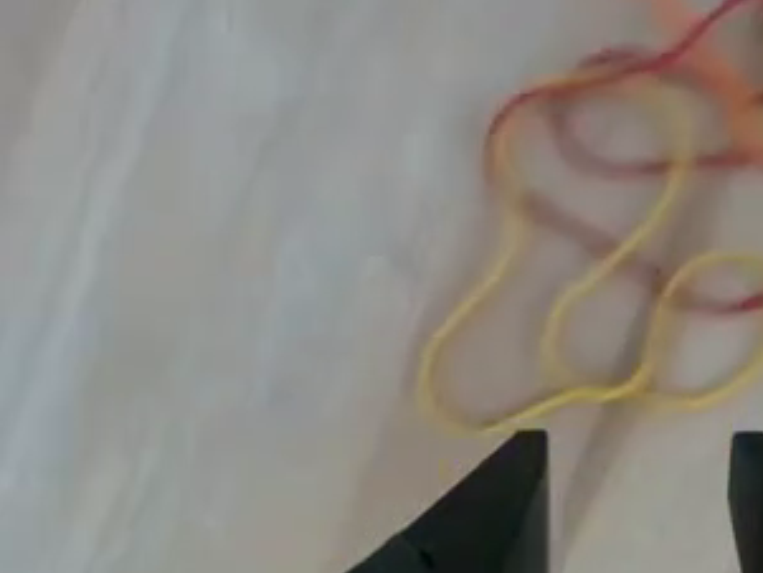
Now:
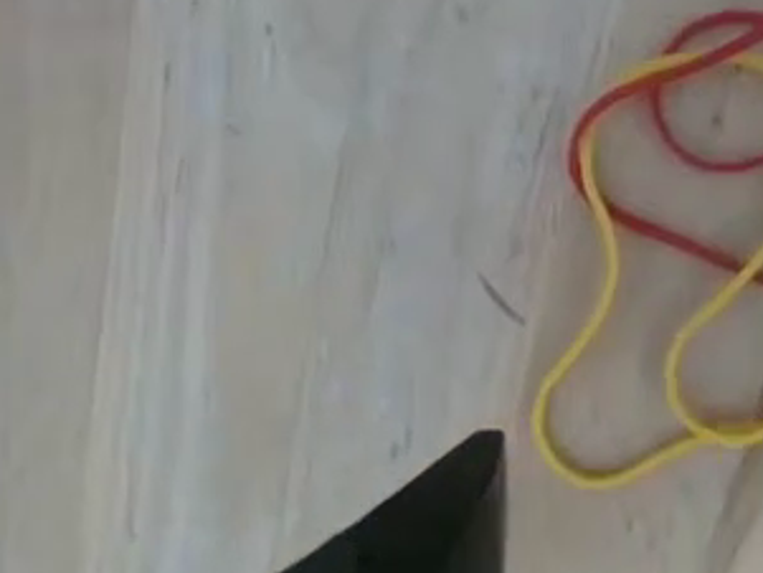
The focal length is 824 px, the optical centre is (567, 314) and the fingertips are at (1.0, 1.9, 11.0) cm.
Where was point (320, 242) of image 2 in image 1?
[240, 186]
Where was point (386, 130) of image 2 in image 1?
[326, 97]
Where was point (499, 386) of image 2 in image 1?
[392, 337]
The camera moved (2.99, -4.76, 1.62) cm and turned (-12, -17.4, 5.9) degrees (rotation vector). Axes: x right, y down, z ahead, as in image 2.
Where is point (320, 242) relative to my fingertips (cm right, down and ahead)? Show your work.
Match in image 1: (240, 186)
Lens distortion: small
Corrected for the turn = (240, 186) rotated by (12, 17.4, -5.9) degrees = (477, 38)
Shift in y = 38 - 242 = -204 px
Pixels from centre = 38 - 314 = -276 px
Depth = (focal length * move down - pixels from centre * move ahead) / shift = (824 * (-4.76) - (-276) * 1.62) / (-204) = (-3922.24 - (-447.12)) / (-204) = -3475.12 / (-204) = 17.0 cm
Right of the camera = (x - centre x) * depth / focal length = (320 - 567) * 17.0 / 824 = -5.1 cm
Down from the camera = (y - centre y) * depth / focal length = (242 - 314) * 17.0 / 824 = -1.5 cm
From the fingertips = (right, down, depth) - fingertips = (-5.1, -1.5, 17.0) - (1.0, 1.9, 11.0) = (-6.1, -3.4, 6.0) cm
Is that point where the fingertips would close? no
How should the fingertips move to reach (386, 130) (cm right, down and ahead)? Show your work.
Match in image 1: (326, 97)
Lens distortion: small
Corrected for the turn = (326, 97) rotated by (12, 17.4, -5.9) degrees = (544, -72)
Shift in y = -72 - 130 = -202 px
Pixels from centre = -72 - 314 = -386 px
Depth = (focal length * move down - pixels from centre * move ahead) / shift = (824 * (-4.76) - (-386) * 1.62) / (-202) = (-3922.24 - (-625.32)) / (-202) = -3296.92 / (-202) = 16.3 cm
Right of the camera = (x - centre x) * depth / focal length = (386 - 567) * 16.3 / 824 = -3.6 cm
Down from the camera = (y - centre y) * depth / focal length = (130 - 314) * 16.3 / 824 = -3.6 cm
From the fingertips = (right, down, depth) - fingertips = (-3.6, -3.6, 16.3) - (1.0, 1.9, 11.0) = (-4.6, -5.5, 5.3) cm
Is that point where the fingertips would close? no
